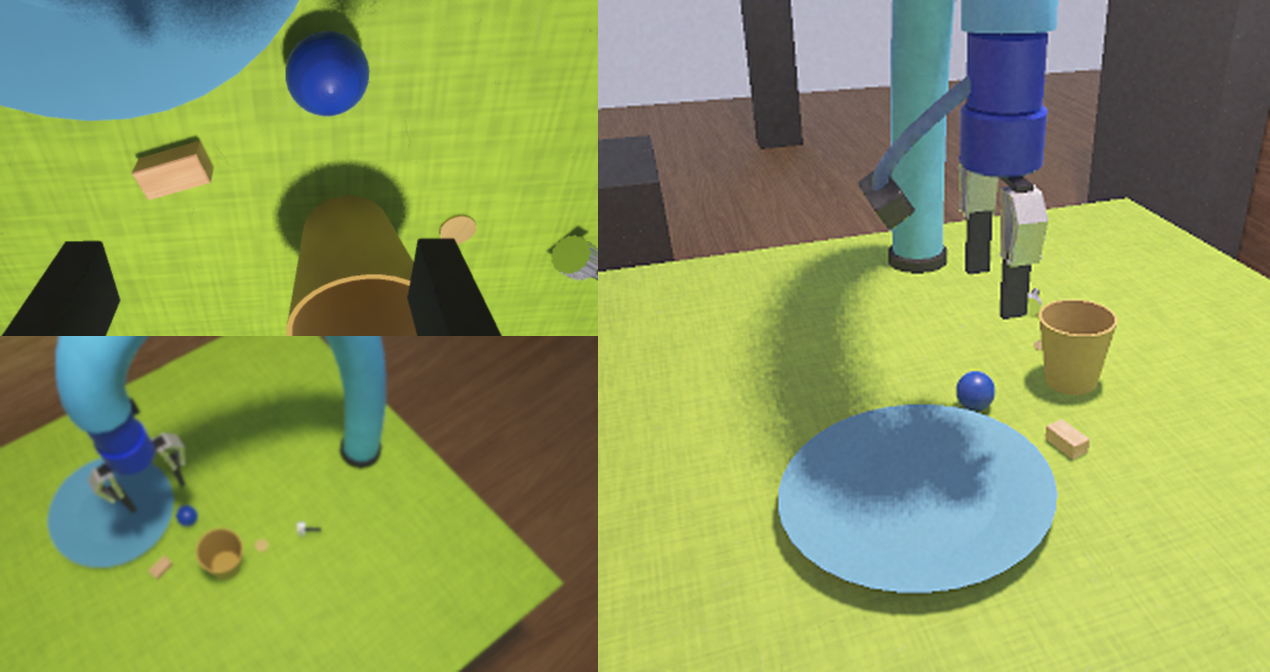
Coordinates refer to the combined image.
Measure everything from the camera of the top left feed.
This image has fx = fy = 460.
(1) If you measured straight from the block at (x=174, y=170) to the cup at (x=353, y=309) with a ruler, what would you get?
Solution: 15 centimetres
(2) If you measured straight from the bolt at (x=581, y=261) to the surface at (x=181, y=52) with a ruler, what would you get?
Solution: 29 centimetres
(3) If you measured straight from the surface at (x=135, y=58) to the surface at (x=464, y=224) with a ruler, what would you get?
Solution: 24 centimetres
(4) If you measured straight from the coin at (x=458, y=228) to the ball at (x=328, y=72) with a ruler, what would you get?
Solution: 17 centimetres
